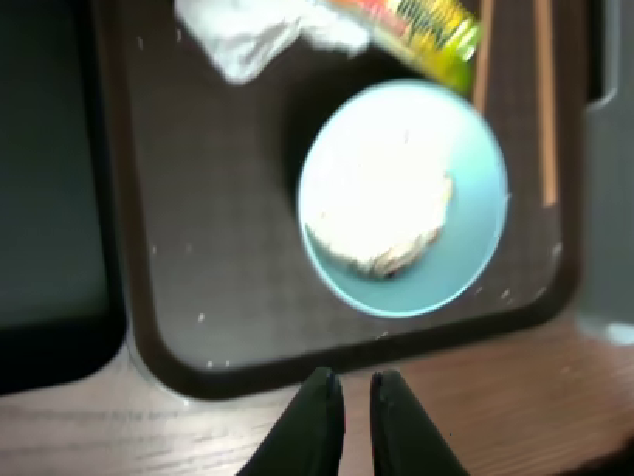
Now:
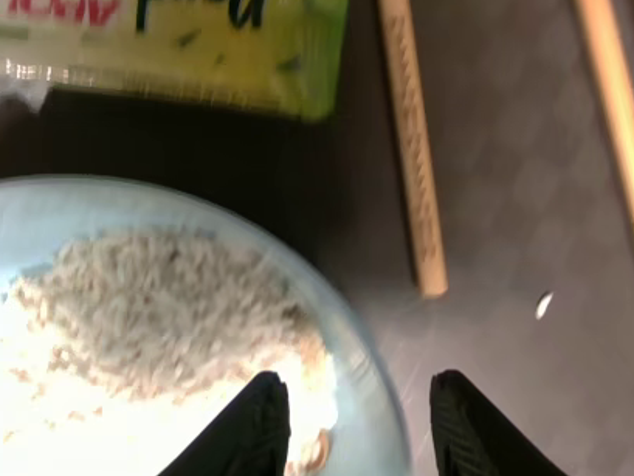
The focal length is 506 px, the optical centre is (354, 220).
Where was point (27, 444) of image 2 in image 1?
[321, 192]
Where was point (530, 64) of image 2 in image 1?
[516, 97]
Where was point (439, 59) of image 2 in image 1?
[486, 85]
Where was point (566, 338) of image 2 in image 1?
[509, 215]
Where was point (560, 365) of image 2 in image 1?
[505, 226]
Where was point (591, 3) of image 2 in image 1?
[541, 80]
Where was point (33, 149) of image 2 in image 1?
[333, 73]
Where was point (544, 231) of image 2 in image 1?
[509, 166]
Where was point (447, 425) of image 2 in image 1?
on the gripper
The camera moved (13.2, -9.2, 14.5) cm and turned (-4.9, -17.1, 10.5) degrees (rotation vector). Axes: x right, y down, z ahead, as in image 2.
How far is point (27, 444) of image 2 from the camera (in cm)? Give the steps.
Same point in image 1: (321, 192)
Lens distortion: small
With the camera's turn undone = (321, 192) rotated by (4.9, 17.1, -10.5) degrees = (465, 140)
Shift in x = 465 - 27 = 438 px
Pixels from centre = 465 - 354 = 111 px
Depth = (focal length * move right - pixels from centre * move ahead) / shift = (506 * 13.2 - 111 * 14.5) / 438 = (6679.2 - 1609.5) / 438 = 5069.7 / 438 = 11.6 cm
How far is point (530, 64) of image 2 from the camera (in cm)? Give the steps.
Same point in image 1: (516, 97)
Lens distortion: small
With the camera's turn undone = (516, 97) rotated by (4.9, 17.1, -10.5) degrees = (677, -22)
Shift in x = 677 - 530 = 147 px
Pixels from centre = 677 - 354 = 323 px
Depth = (focal length * move right - pixels from centre * move ahead) / shift = (506 * 13.2 - 323 * 14.5) / 147 = (6679.2 - 4683.5) / 147 = 1995.7 / 147 = 13.6 cm
